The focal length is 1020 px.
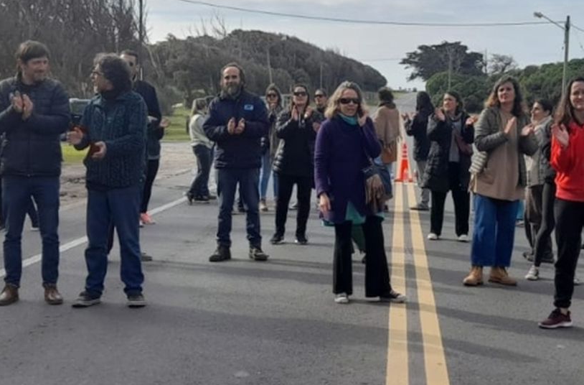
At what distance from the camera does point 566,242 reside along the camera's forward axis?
7331mm

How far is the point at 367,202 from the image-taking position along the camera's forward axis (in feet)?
25.8

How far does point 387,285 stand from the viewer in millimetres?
8112

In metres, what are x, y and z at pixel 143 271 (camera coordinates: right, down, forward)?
(-1.31, 0.70, 8.96)

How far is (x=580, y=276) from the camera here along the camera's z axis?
9.62 meters

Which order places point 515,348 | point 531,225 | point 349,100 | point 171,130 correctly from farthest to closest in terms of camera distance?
point 171,130
point 531,225
point 349,100
point 515,348

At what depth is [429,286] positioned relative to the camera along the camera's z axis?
887 cm

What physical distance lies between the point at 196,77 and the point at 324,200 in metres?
62.3

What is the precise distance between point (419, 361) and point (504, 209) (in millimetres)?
2880

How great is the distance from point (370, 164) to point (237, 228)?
511cm

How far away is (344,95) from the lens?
792cm

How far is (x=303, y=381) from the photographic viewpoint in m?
5.75

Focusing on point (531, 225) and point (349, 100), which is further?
point (531, 225)

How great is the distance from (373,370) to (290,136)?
544cm

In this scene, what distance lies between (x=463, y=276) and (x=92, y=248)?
3.53 meters

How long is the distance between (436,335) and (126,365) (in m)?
2.19

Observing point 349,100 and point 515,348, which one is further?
point 349,100

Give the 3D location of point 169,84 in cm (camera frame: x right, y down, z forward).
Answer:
(-846, -747, 7036)

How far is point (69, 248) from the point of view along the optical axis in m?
11.0

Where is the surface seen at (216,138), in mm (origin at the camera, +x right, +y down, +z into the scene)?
(-754, -540, 10158)

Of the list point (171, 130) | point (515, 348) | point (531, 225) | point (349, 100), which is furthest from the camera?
point (171, 130)

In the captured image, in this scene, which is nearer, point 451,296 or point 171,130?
point 451,296

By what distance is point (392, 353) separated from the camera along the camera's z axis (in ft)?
21.2
